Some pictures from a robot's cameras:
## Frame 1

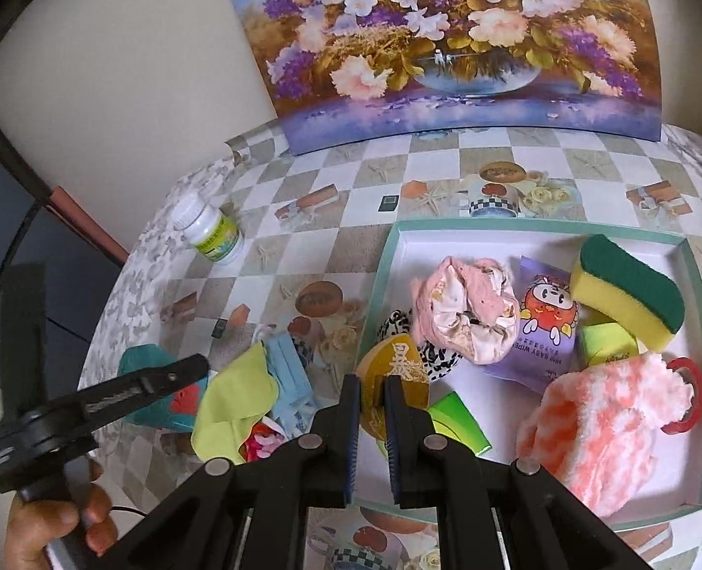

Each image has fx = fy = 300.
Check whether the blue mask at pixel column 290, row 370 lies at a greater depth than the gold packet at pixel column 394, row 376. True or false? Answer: True.
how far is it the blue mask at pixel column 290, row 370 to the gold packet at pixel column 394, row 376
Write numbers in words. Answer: One hundred fifty-one millimetres.
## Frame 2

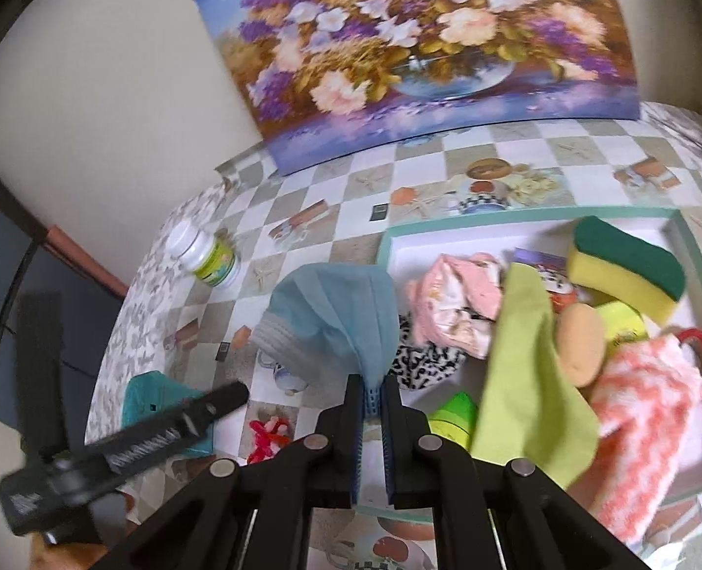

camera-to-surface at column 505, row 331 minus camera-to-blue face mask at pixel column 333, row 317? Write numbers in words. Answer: Thirty-two millimetres.
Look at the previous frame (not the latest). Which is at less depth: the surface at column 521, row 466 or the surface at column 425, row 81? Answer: The surface at column 521, row 466.
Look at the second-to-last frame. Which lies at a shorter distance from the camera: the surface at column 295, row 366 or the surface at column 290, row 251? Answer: The surface at column 295, row 366.
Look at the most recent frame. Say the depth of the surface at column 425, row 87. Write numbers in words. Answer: Three hundred thirty-six millimetres.
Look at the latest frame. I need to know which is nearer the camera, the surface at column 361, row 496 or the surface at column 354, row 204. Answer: The surface at column 361, row 496.
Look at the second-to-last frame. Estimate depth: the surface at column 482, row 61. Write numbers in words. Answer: Two hundred eighty-one millimetres.
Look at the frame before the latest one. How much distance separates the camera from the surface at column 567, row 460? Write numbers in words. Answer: One hundred two millimetres.
